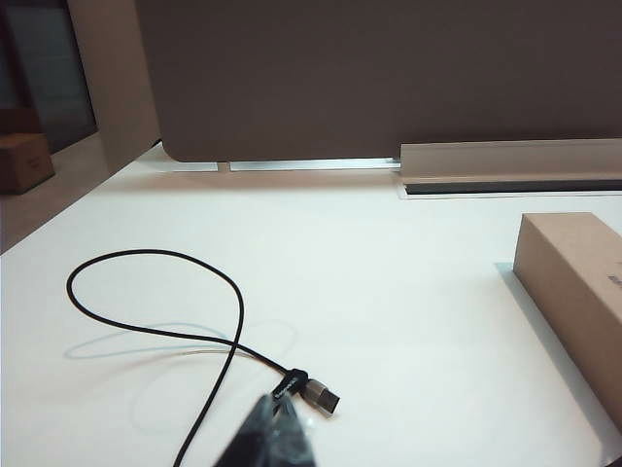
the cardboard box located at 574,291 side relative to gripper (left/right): right
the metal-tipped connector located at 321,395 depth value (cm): 30.5
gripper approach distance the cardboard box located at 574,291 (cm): 21.2
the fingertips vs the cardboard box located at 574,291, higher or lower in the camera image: lower
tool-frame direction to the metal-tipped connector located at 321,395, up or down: down
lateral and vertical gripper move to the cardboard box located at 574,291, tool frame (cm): 20.2 right and 12.2 down
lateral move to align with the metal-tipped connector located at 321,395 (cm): 0.9 right
